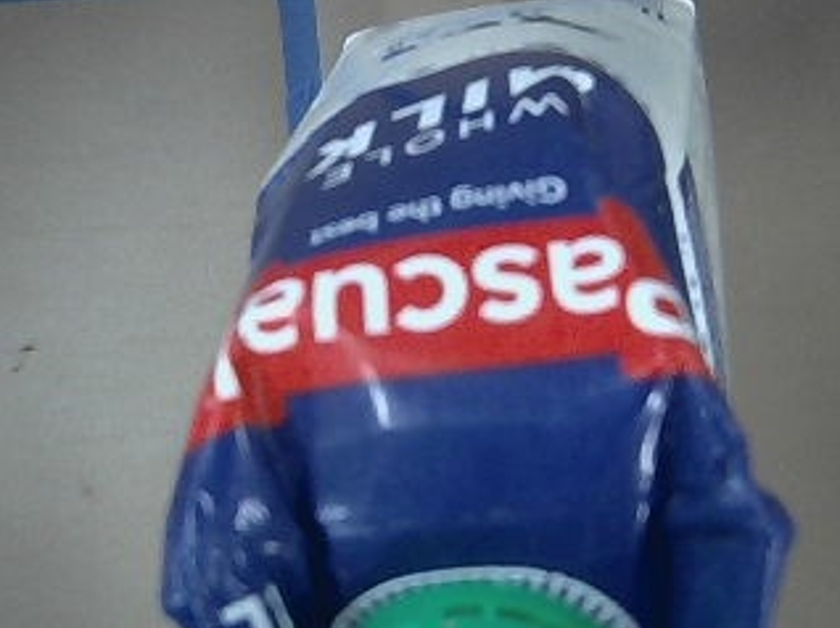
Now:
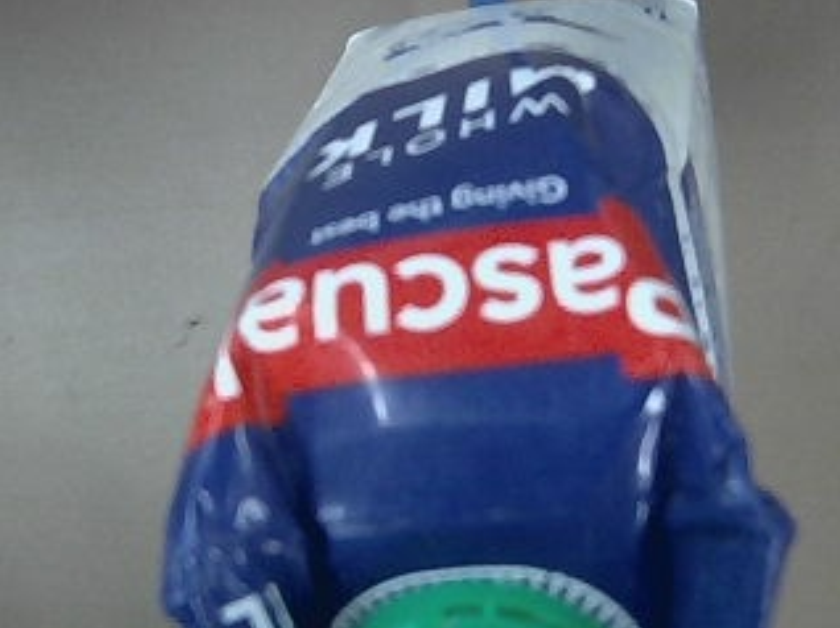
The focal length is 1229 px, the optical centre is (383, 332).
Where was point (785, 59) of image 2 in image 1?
hidden
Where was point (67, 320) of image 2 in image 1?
out of view
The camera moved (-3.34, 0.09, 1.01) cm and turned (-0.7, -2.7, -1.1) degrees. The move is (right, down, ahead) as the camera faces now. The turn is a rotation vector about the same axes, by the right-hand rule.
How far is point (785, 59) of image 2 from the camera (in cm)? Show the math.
Match in image 1: hidden, so can't triangulate
Estimated depth ≈ 32.9 cm
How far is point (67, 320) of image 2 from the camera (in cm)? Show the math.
Match in image 1: out of view, so can't triangulate
Estimated depth ≈ 37.9 cm
